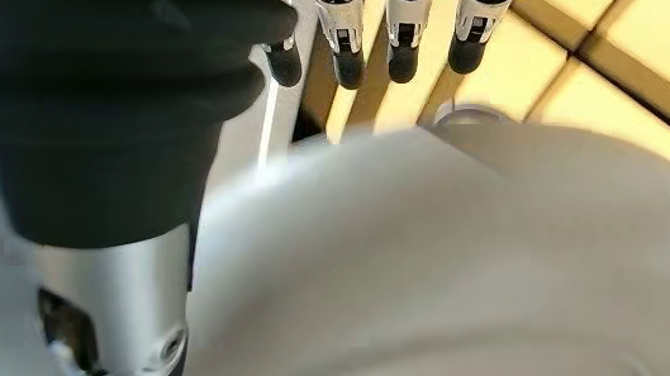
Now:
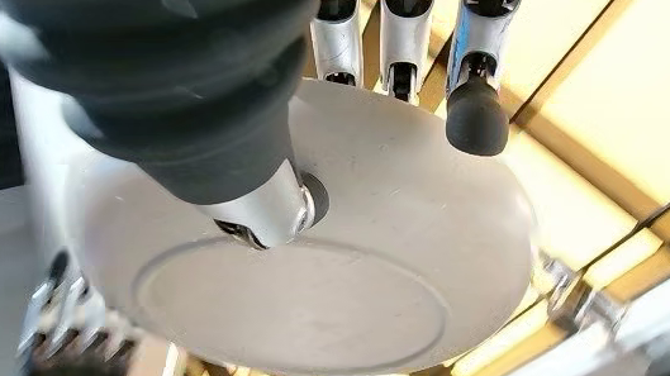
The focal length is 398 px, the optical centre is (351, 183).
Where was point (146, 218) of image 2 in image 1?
hidden
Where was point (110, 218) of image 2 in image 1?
hidden
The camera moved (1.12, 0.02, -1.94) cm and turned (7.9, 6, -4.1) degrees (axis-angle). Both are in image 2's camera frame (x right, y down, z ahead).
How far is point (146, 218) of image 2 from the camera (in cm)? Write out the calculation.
In image 1: hidden, so can't triangulate
Depth ≈ 12.5 cm
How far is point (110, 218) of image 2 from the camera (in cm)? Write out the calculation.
In image 1: hidden, so can't triangulate
Depth ≈ 12.4 cm
